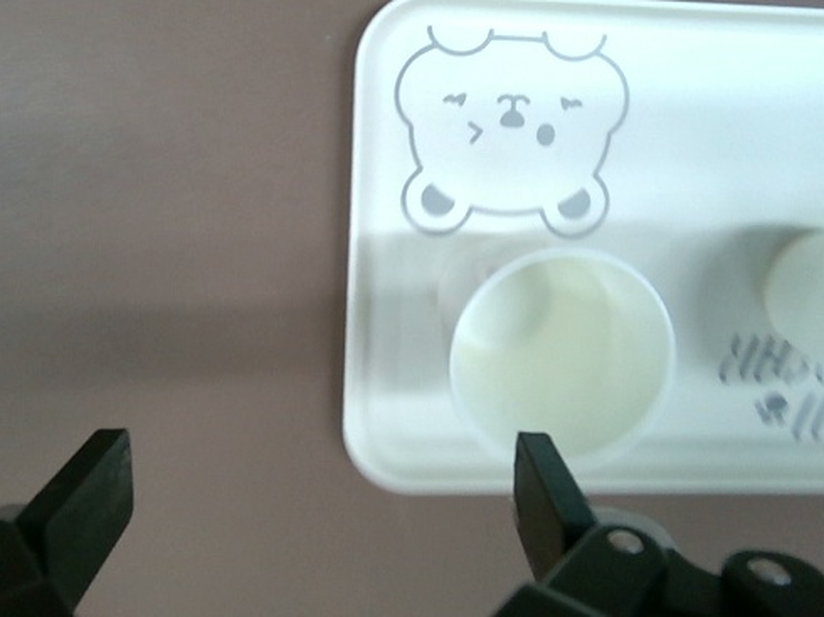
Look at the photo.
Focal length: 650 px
Question: What's the left-right and up-down distance between where the gripper is pointing and the tray at x=712, y=133? Tell me briefly.
Answer: 16.6 centimeters right and 9.0 centimeters up, roughly.

Question: How far is the cup at x=562, y=338 from the end effector fingertips? Tell me briefly.
Answer: About 16.8 centimeters straight-line.

Question: What's the forward offset of the tray at x=712, y=133 from the fingertips along the tool axis? Tell me briefly.
Answer: Something like 13.5 centimeters.

